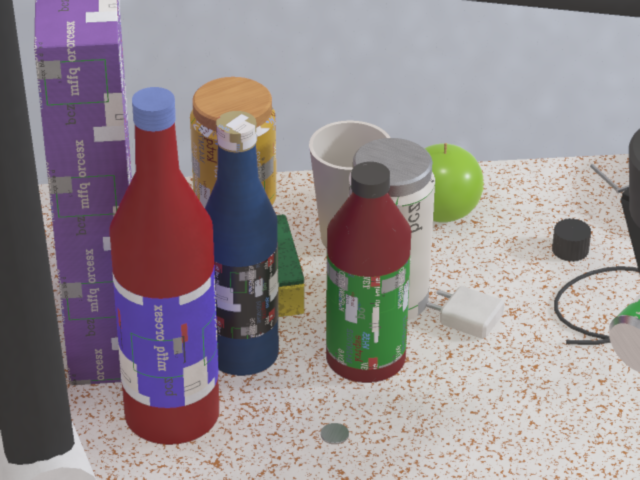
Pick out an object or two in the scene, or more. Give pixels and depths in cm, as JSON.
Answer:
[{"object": "bottle", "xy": [243, 252], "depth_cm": 148.3}]

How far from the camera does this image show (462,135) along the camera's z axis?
2.150 metres

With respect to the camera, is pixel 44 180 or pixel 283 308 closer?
pixel 283 308

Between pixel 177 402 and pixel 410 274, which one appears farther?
pixel 410 274

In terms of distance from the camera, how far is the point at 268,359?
1.565m

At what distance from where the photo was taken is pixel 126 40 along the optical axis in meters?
2.032

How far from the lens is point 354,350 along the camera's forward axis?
1537mm

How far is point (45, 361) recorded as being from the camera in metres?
1.209

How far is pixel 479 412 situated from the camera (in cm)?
153.1

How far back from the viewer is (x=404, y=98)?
2.111 m

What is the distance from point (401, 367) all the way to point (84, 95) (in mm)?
368

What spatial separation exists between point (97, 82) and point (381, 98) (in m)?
0.771

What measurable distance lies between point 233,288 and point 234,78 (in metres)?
0.266

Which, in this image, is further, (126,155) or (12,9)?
(126,155)

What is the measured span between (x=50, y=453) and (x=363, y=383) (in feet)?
1.209

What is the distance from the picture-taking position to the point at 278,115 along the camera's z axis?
2110 mm

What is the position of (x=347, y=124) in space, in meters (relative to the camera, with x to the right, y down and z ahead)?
(0.024, -0.100, 1.667)

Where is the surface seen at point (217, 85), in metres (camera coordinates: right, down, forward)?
(-0.090, -0.136, 1.691)
